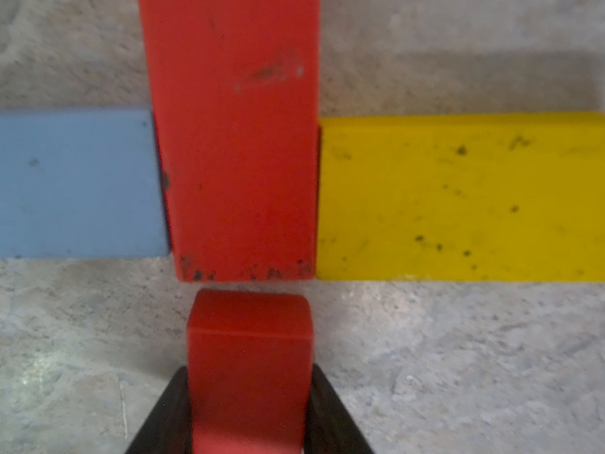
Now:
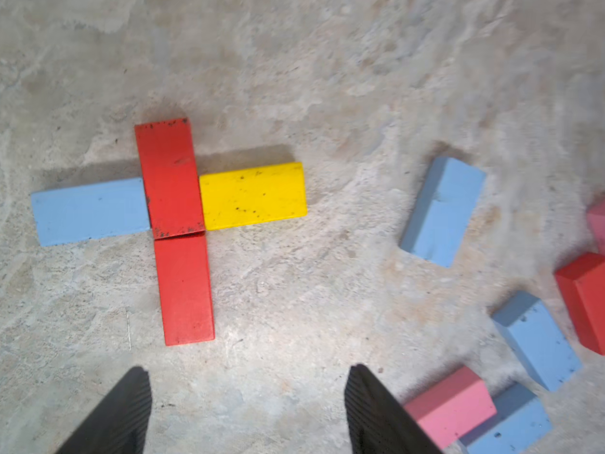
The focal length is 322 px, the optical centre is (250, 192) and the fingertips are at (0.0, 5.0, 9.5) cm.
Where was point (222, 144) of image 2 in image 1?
[395, 32]
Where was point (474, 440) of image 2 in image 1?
out of view
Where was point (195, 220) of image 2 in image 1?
[291, 252]
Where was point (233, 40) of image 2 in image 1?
out of view
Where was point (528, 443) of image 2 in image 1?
out of view
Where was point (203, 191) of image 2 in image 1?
[326, 174]
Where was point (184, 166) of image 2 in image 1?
[281, 93]
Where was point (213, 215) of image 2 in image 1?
[344, 246]
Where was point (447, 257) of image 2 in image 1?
out of view
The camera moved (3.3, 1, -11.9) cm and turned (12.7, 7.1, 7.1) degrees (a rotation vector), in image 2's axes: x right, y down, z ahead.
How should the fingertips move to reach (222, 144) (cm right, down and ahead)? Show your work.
Same point in image 1: (395, 32)
Lens distortion: small
Without the rotation = (395, 32) rotated by (-12.7, -7.1, -7.1) degrees = (326, 106)
Shift in x = 326 - 222 = 104 px
Pixels from centre = 326 - 250 = 76 px
Depth = (focal length * move right - pixels from centre * move ahead) / shift = (322 * 3.3 - 76 * (-11.9)) / 104 = (1062.6 - (-904.4)) / 104 = 1967 / 104 = 18.9 cm
Right of the camera: about -1.6 cm
Down from the camera: about -2.6 cm
Offset = (right, down, depth) - fingertips = (-1.6, -2.6, 18.9) - (0.0, 5.0, 9.5) = (-1.6, -7.6, 9.4) cm
Between the fingers? no
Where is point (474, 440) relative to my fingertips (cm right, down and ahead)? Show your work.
Same point in image 1: out of view, so can't triangulate
Estimated depth: about 21.6 cm
Right of the camera: about 15.2 cm
Down from the camera: about 15.6 cm
Offset = (right, down, depth) - fingertips = (15.2, 15.6, 21.6) - (0.0, 5.0, 9.5) = (15.2, 10.6, 12.1) cm
Between the fingers? no
